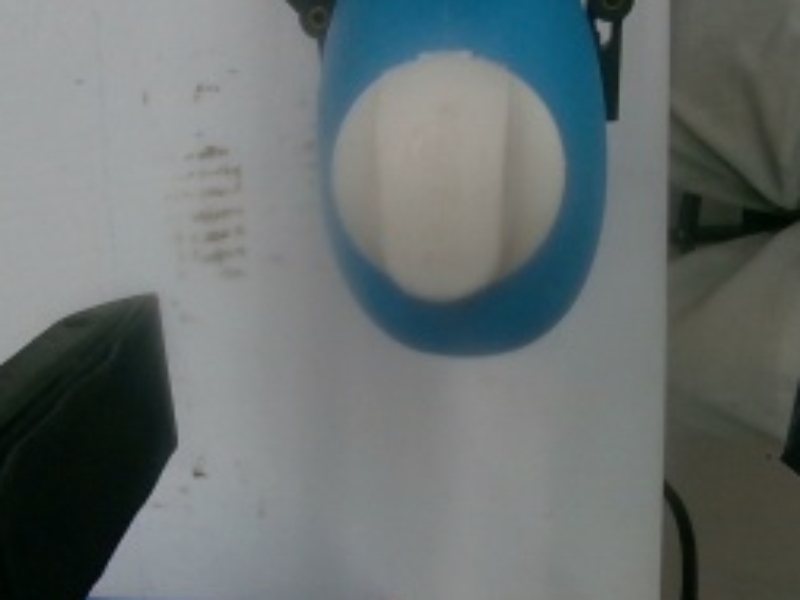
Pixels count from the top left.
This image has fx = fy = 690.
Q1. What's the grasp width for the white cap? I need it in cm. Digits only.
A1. 3.0

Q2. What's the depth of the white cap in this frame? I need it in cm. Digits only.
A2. 8.5

